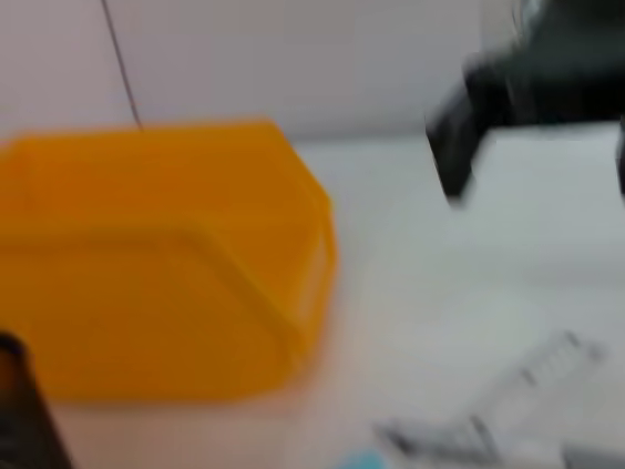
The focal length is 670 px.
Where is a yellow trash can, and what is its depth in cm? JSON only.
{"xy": [167, 263], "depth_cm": 33.5}
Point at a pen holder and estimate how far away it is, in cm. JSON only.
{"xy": [144, 318], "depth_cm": 35.8}
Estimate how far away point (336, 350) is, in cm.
41.2
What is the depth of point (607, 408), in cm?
34.4
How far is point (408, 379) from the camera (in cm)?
38.0
